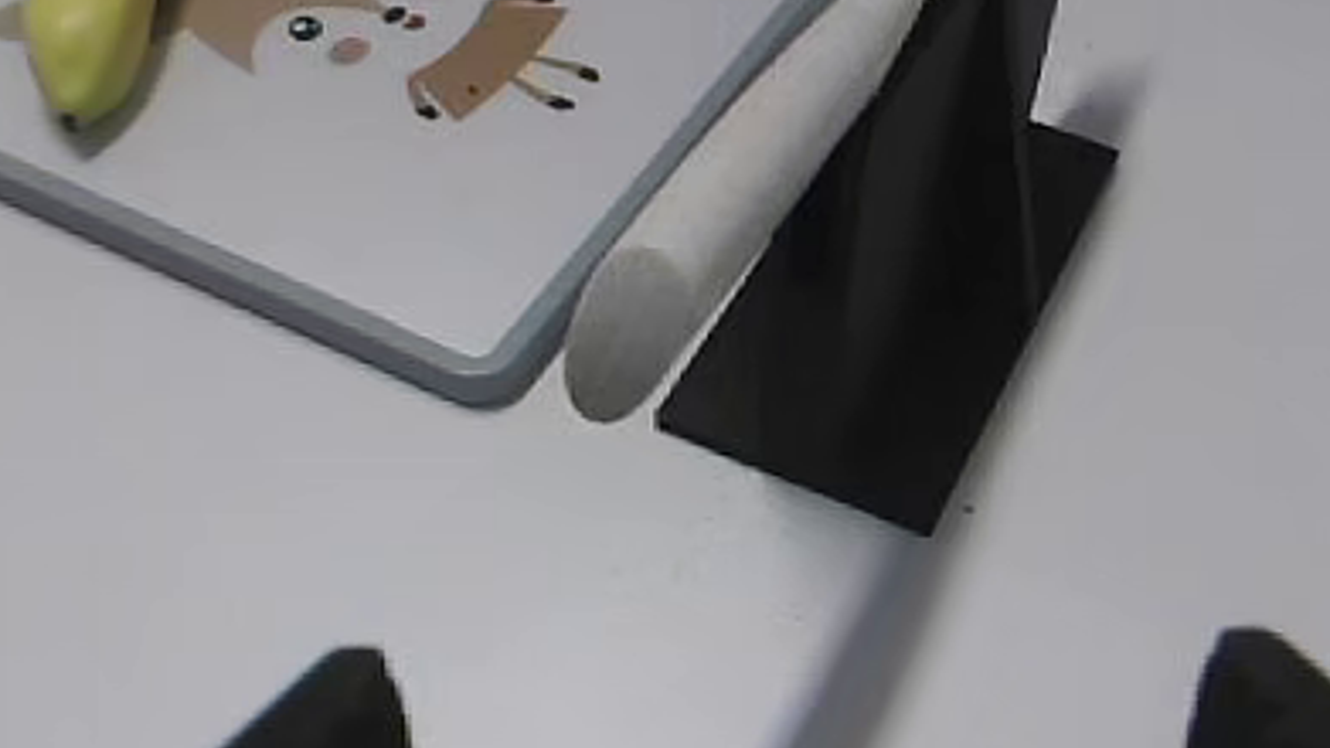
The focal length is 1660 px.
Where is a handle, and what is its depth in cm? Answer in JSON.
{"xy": [709, 219], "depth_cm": 27.7}
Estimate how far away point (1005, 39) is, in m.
0.398
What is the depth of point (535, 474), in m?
0.424
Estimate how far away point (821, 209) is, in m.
0.354
